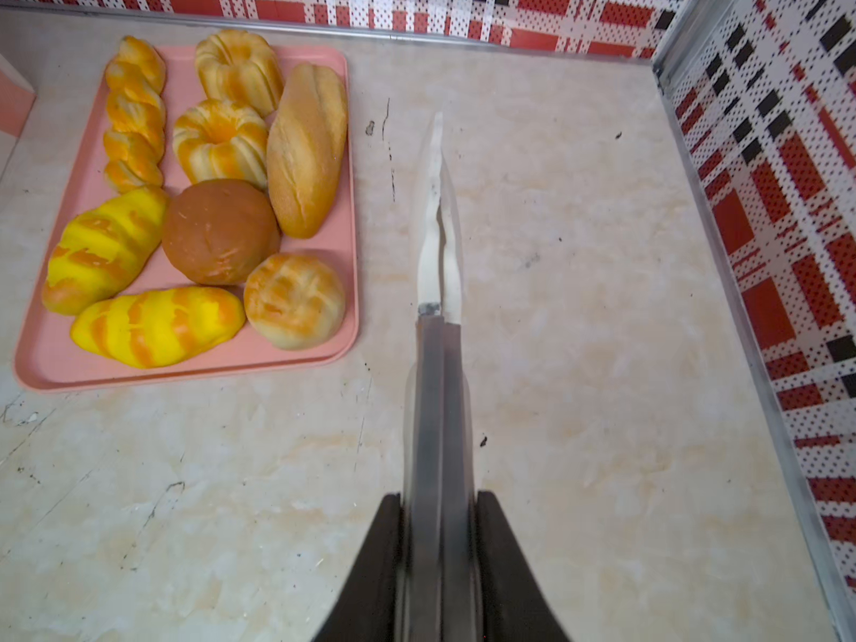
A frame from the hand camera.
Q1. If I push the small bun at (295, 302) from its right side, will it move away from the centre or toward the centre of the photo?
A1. away from the centre

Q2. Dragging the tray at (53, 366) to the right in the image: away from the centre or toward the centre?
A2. toward the centre

